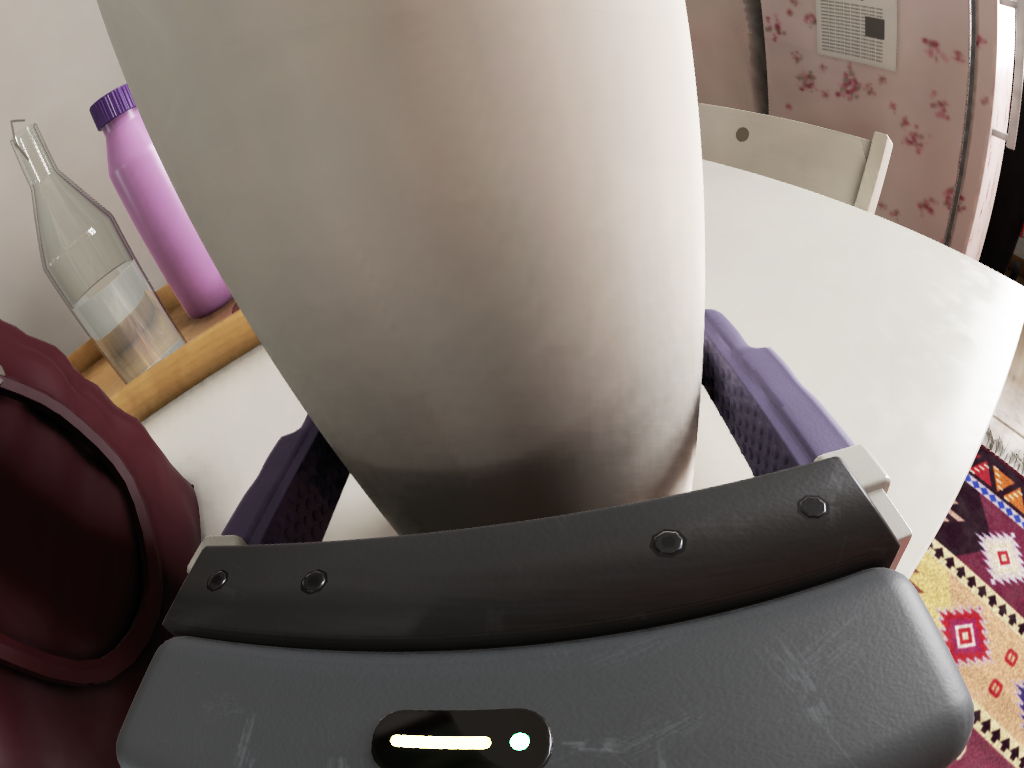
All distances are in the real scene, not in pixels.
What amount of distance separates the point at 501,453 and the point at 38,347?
0.283 meters

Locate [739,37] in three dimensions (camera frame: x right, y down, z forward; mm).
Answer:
(596, -908, 933)

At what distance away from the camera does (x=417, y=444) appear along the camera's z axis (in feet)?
0.259

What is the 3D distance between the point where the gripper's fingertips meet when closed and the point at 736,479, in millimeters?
126

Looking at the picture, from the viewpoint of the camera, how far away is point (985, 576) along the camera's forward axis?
61.2cm

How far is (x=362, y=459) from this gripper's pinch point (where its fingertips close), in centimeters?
7.2

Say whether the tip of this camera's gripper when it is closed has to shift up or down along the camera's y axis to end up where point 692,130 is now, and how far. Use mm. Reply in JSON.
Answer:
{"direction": "up", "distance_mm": 37}

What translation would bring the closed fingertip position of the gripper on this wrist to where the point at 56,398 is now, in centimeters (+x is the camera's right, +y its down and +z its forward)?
(-22.3, 1.1, 0.7)

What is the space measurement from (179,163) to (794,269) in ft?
1.219

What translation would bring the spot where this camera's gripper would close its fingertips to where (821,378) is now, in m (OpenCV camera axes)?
(0.173, 0.001, 0.082)

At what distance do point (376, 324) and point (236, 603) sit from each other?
4.9 centimetres

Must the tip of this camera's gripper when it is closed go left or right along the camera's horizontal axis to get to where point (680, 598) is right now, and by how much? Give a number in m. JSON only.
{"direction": "right", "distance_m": 0.017}

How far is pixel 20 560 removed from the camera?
0.107 m

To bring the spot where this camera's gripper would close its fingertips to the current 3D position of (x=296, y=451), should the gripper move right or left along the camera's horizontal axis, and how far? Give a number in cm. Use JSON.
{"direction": "left", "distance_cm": 6.1}

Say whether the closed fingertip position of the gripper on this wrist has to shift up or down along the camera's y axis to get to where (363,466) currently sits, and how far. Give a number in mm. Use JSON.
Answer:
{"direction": "down", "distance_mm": 21}

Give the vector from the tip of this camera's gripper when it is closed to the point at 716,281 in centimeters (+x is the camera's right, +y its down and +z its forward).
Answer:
(14.5, -7.0, 16.8)

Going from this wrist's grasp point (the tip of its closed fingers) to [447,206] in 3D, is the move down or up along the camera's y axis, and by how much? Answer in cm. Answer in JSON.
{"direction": "up", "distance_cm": 1.6}

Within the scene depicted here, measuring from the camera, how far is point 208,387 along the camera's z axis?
381mm

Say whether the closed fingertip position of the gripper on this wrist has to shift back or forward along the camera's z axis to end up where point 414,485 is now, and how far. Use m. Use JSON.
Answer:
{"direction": "back", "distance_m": 0.063}

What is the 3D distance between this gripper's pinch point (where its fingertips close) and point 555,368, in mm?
83
